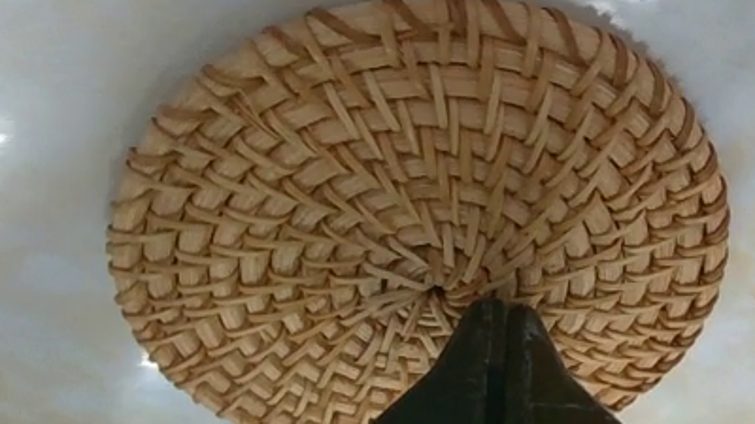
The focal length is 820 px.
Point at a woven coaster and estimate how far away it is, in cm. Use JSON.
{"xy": [436, 153], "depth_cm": 12.6}
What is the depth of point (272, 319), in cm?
14.1
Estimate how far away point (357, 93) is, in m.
0.119
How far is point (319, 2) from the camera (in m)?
0.113
